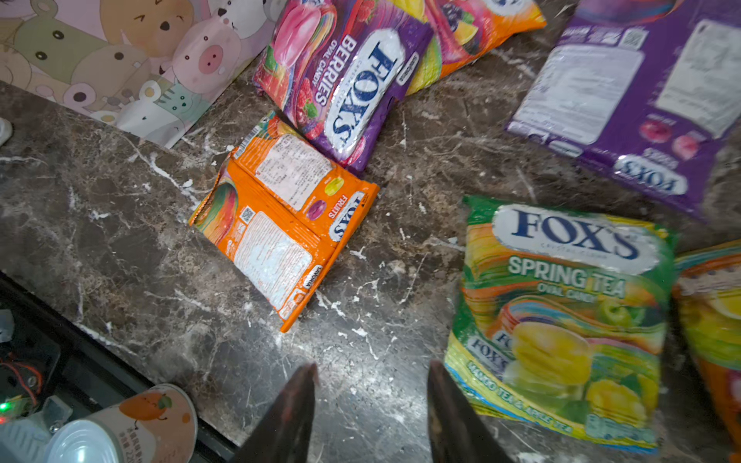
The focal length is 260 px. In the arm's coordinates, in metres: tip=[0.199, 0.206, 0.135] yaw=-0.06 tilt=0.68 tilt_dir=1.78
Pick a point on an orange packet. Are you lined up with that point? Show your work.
Orange packet: pixel (281, 213)
Spot straight below the gripper: (399, 322)
Offset right in the picture ≈ -0.092 m
Offset up in the picture ≈ 0.084 m
Picture right, in the arm's axes = (cos(yaw), sin(yaw)) = (cos(-0.06), sin(-0.06)) = (0.998, -0.060)
Picture up, in the arm's axes = (-sin(yaw), cos(yaw)) = (0.060, 0.998)
Move = offset right · picture right + offset up · picture up = -0.092 · (0.998, -0.060) + 0.084 · (0.060, 0.998) = (-0.087, 0.089) m
New position = tip + move = (0.199, 0.206) + (-0.087, 0.089) = (0.112, 0.295) m
Length of the move = √((-0.087)² + 0.089²) = 0.124 m
Lined up (within 0.02 m)? 0.124 ≥ 0.02, so no
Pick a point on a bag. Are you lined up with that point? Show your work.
Bag: pixel (557, 341)
Spot straight below the gripper: (399, 322)
Offset right in the picture ≈ 0.101 m
Offset up in the picture ≈ -0.005 m
Picture right, in the arm's axes = (cos(yaw), sin(yaw)) = (cos(-0.06), sin(-0.06)) = (0.998, -0.060)
Picture up, in the arm's axes = (-sin(yaw), cos(yaw)) = (0.060, 0.998)
Move = offset right · picture right + offset up · picture up = 0.101 · (0.998, -0.060) + (-0.005) · (0.060, 0.998) = (0.100, -0.011) m
New position = tip + move = (0.199, 0.206) + (0.100, -0.011) = (0.299, 0.195) m
Length of the move = √(0.100² + (-0.011)²) = 0.101 m
Lined up (within 0.02 m)? 0.101 ≥ 0.02, so no
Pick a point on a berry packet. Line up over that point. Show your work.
Berry packet: pixel (345, 49)
Spot straight below the gripper: (399, 322)
Offset right in the picture ≈ -0.031 m
Offset up in the picture ≈ 0.199 m
Picture right, in the arm's axes = (cos(yaw), sin(yaw)) = (cos(-0.06), sin(-0.06)) = (0.998, -0.060)
Picture up, in the arm's axes = (-sin(yaw), cos(yaw)) = (0.060, 0.998)
Move = offset right · picture right + offset up · picture up = -0.031 · (0.998, -0.060) + 0.199 · (0.060, 0.998) = (-0.019, 0.200) m
New position = tip + move = (0.199, 0.206) + (-0.019, 0.200) = (0.180, 0.406) m
Length of the move = √((-0.019)² + 0.200²) = 0.201 m
Lined up already (within 0.02 m)? 0.201 ≥ 0.02, so no
